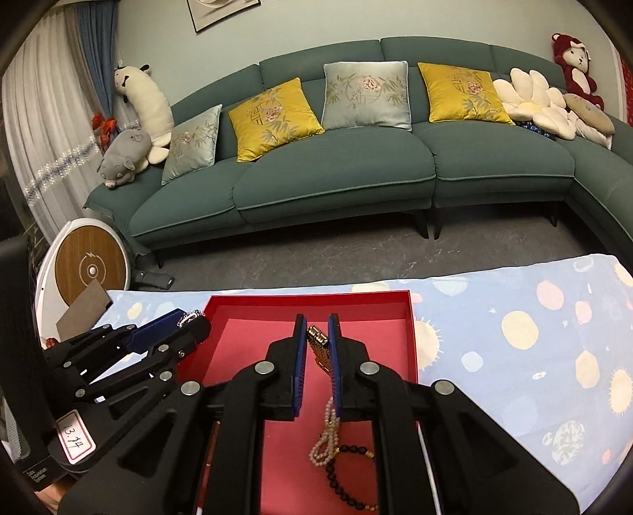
> Camera-to-point column 171, row 211 range?
I'd say 0.905 metres.
> I'm checking: point column 191, row 180 further than 0.4 metres from the camera?
Yes
> Is point column 245, row 84 farther from the camera than point column 518, row 249?
Yes
> How distant is point column 417, row 396 from point column 205, row 81?
roughly 1.825 metres
> Point column 417, row 396 — depth?
0.069 metres or so.
> Compare the depth of point column 306, row 261 and point column 205, row 81; which is closer to the camera?
Point column 306, row 261 sits closer.
